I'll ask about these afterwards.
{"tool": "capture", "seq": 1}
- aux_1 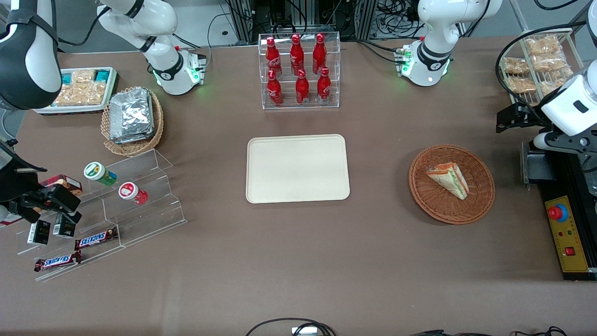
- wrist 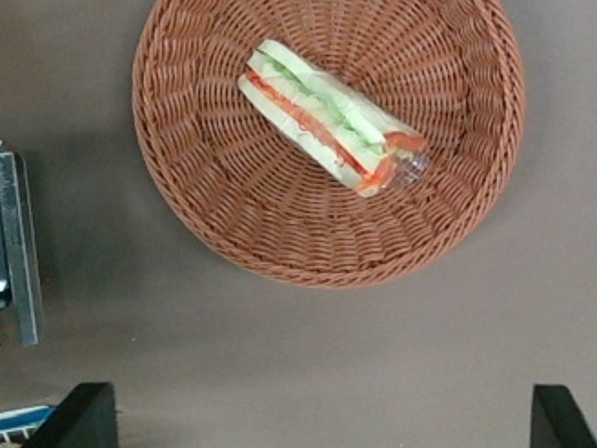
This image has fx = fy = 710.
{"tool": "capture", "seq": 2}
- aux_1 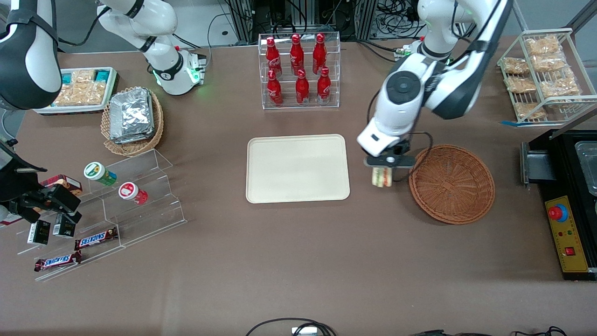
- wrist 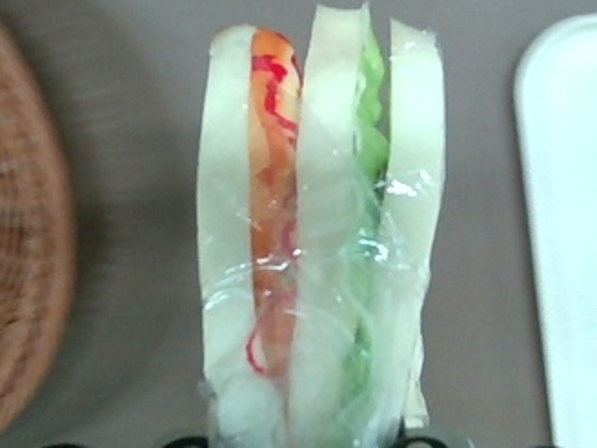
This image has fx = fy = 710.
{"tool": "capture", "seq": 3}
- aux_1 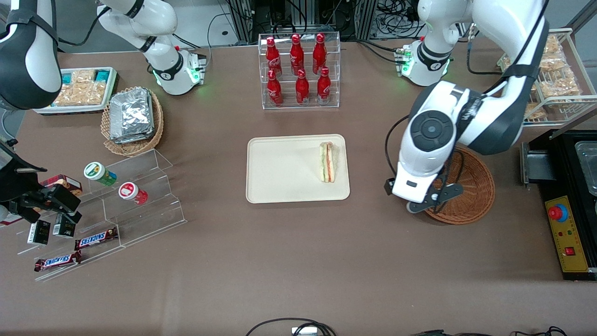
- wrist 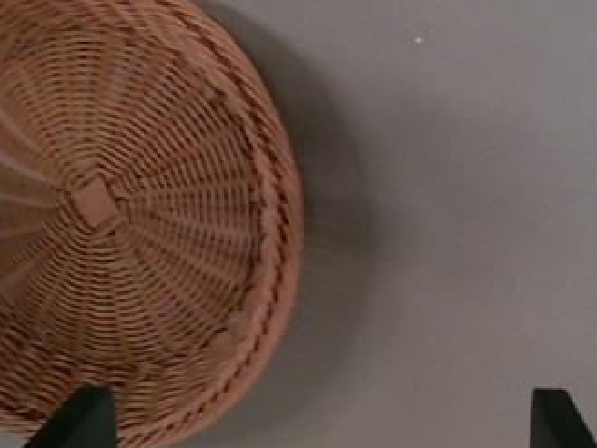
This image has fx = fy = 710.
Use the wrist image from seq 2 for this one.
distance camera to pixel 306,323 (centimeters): 13
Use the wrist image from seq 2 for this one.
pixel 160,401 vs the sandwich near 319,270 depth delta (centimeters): 28
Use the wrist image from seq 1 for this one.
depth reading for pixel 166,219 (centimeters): 63
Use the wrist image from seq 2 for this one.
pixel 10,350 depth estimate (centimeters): 35
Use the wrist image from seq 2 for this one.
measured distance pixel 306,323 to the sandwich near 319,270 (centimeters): 1
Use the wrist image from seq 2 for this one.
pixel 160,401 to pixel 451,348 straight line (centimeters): 16
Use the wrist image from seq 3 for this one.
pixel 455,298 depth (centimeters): 41
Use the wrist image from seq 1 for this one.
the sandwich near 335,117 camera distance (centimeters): 48
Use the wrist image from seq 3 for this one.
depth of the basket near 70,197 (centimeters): 46
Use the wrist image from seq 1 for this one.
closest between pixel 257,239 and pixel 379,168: pixel 379,168
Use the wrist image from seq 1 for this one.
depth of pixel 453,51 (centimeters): 54
